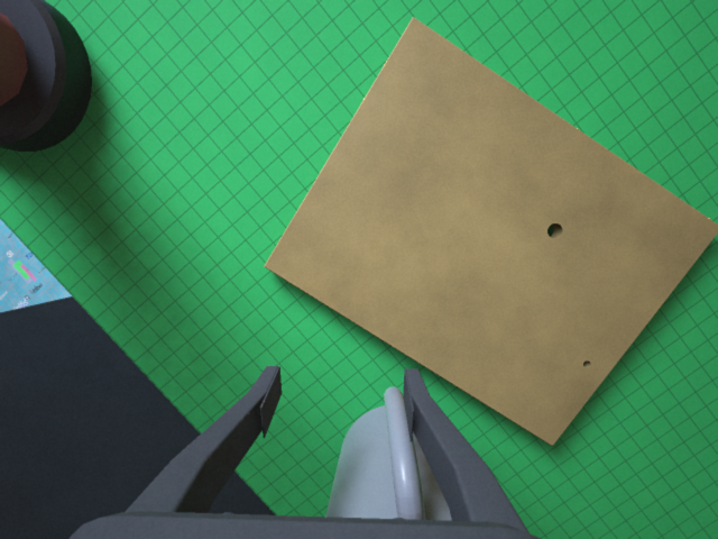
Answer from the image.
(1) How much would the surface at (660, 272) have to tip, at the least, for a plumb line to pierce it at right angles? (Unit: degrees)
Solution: 0°
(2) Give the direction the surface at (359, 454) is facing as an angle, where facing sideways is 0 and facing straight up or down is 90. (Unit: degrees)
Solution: 4°
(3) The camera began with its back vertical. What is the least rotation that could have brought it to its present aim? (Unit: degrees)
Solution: 83°
